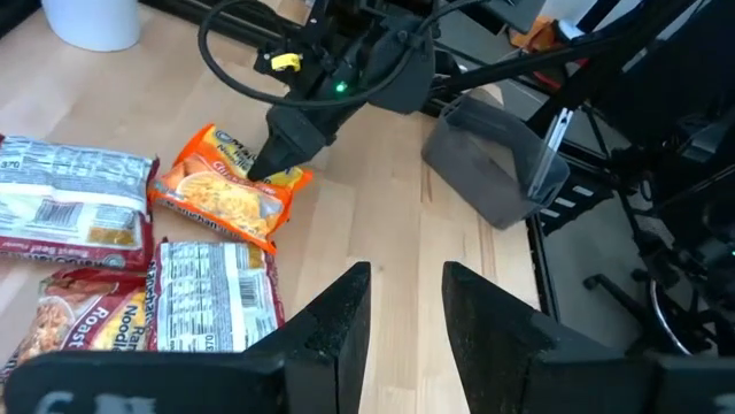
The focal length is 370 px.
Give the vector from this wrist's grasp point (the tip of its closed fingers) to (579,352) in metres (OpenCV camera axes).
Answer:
(0.022, 0.003, -0.052)

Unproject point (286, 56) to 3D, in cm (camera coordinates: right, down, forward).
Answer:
(-8.0, -14.5, 35.1)

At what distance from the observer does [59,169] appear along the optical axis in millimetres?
325

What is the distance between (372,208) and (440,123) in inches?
6.28

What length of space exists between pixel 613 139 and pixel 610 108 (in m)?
0.237

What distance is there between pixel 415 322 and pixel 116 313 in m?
0.289

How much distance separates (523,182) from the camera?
2.061ft

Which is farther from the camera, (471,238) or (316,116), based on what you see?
(471,238)

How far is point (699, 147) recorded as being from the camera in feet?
2.021

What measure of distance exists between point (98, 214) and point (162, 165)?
4.00 inches

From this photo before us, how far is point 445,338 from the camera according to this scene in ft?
1.404

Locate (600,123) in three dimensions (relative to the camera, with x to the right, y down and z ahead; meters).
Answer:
(1.778, -0.675, 2.861)

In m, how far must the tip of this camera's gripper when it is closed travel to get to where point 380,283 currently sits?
0.330

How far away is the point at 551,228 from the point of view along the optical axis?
0.841 meters

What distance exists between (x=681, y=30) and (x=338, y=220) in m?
3.064

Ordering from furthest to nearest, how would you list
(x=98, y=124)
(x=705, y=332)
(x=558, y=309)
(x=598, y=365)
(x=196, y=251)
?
(x=705, y=332) > (x=558, y=309) > (x=98, y=124) > (x=196, y=251) > (x=598, y=365)

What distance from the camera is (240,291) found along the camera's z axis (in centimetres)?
32.5

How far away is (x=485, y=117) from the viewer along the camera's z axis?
0.597 meters

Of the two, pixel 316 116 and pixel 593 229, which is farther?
pixel 593 229

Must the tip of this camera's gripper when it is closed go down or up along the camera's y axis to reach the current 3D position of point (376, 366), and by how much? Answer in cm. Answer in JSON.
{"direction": "down", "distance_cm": 14.0}

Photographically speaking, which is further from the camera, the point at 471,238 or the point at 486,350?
the point at 471,238

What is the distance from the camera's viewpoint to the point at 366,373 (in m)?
0.373

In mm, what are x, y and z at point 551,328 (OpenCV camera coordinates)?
(32, 21, 66)

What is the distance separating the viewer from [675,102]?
237.3 cm

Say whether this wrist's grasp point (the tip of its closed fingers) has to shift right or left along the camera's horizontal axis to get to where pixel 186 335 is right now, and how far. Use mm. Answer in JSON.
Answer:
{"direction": "left", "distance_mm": 155}

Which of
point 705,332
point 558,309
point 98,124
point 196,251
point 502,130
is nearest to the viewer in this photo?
point 196,251
